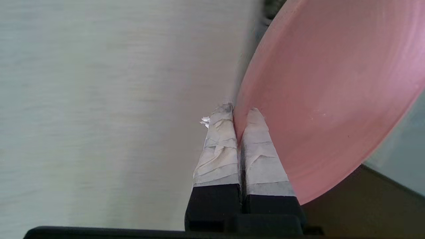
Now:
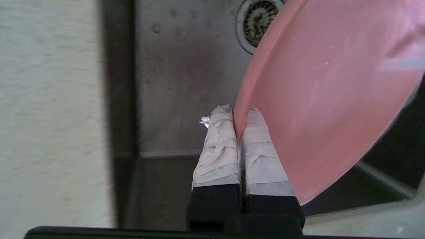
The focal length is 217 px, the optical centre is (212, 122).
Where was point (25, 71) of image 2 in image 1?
[223, 15]
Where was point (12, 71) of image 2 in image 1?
[216, 13]
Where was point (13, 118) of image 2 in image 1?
[204, 49]
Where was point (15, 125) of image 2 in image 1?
[203, 55]
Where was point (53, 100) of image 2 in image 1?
[230, 39]
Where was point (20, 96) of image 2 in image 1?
[212, 32]
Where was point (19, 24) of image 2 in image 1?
out of view
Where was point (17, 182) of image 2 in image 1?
[188, 101]
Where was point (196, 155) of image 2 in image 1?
hidden
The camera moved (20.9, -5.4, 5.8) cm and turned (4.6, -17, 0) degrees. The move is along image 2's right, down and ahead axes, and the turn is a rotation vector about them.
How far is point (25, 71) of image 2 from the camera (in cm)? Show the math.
Match in image 1: (223, 15)
Lens distortion: small
Without the rotation = (223, 15) rotated by (-4.6, 17, 0) degrees = (289, 30)
Parallax in x = 289 - 25 = 264 px
Pixels from centre = 289 - 212 = 77 px
Depth = (focal length × move right - pixels from centre × move ahead) / parallax = (217 × 20.9 - 77 × 5.8) / 264 = (4535.3 - 446.6) / 264 = 4088.7 / 264 = 15.5 cm
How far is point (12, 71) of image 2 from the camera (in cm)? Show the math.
Match in image 1: (216, 13)
Lens distortion: small
Without the rotation = (216, 13) rotated by (-4.6, 17, 0) degrees = (281, 29)
Parallax in x = 281 - 12 = 269 px
Pixels from centre = 281 - 212 = 69 px
Depth = (focal length × move right - pixels from centre × move ahead) / parallax = (217 × 20.9 - 69 × 5.8) / 269 = (4535.3 - 400.2) / 269 = 4135.1 / 269 = 15.4 cm
